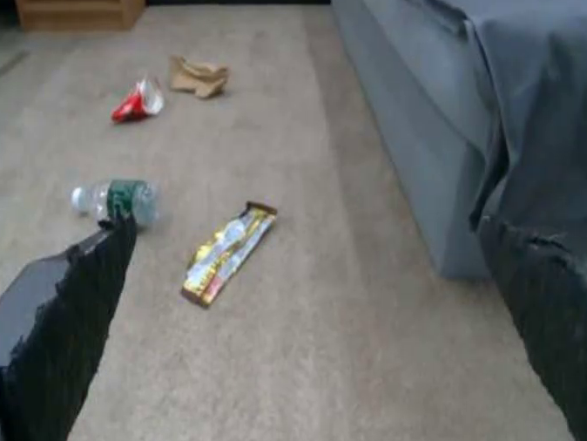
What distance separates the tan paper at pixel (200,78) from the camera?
45.8 in.
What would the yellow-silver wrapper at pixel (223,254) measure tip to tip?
8.0 in.
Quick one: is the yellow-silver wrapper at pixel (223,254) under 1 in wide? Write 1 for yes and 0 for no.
0
